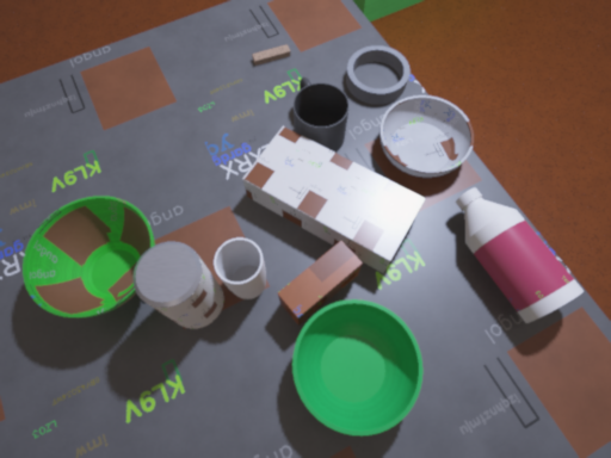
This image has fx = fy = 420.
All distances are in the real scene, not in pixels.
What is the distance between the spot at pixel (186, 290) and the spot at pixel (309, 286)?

0.138 m

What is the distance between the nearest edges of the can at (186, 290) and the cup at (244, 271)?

0.008 m

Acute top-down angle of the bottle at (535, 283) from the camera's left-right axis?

61°

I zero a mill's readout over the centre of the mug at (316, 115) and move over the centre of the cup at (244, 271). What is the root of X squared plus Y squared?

0.235 m

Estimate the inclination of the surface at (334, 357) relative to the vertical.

90°

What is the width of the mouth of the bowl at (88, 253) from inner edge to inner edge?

0.136 m

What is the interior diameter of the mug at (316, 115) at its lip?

0.070 m

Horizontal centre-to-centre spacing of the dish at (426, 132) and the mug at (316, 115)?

0.144 m

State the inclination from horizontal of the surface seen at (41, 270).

67°

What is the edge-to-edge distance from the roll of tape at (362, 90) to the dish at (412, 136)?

0.029 m

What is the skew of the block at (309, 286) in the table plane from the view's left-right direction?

41°

